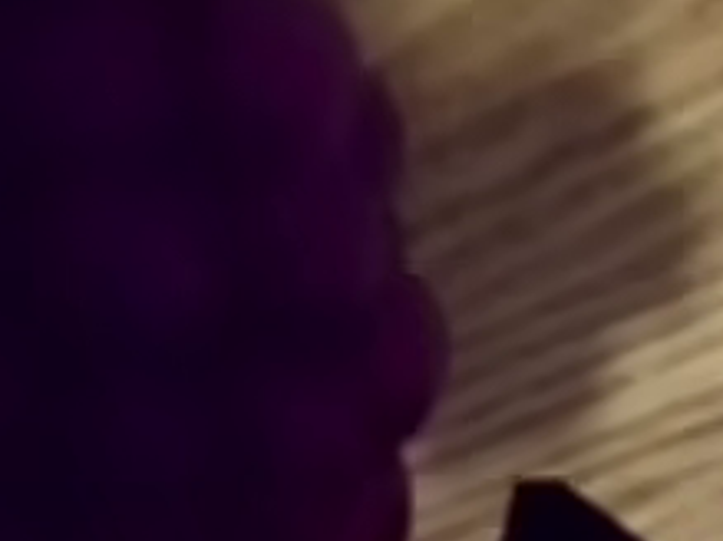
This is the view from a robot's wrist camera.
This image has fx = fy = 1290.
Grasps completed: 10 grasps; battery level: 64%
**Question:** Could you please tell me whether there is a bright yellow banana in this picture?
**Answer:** No, there is no banana in view.

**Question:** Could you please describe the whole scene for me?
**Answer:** A dark purple object with a bumpy, rounded edge fills the left side of a blurry close-up view. To its right is a tan surface with diagonal streaks and a brownish shadow across it. A dark, angular shape, probably part of the gripper, pokes in at the bottom edge.

**Question:** From this vantage point, how far off is the point at x=711, y=28? Tell me briefly.
**Answer:** It's about 0.153 metres away.

**Question:** Report the depth value at pixel x=18, y=34. Tell me briefly.
**Answer:** It's 0.095 metres away.

**Question:** Work out how far pixel x=321, y=394 is from the point at x=711, y=28. Tell me briefly.
**Answer:** Somewhere around 0.078 metres.

**Question:** Distance of pixel x=21, y=245 from the lens? Tell me briefly.
**Answer:** 0.096 metres.

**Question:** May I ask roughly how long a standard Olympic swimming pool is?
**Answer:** 50 metres

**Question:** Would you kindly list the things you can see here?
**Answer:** A dark purple bumpy object, a streaked tan surface, a dark gripper tip

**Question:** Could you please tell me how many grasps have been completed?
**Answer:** 10 grasps

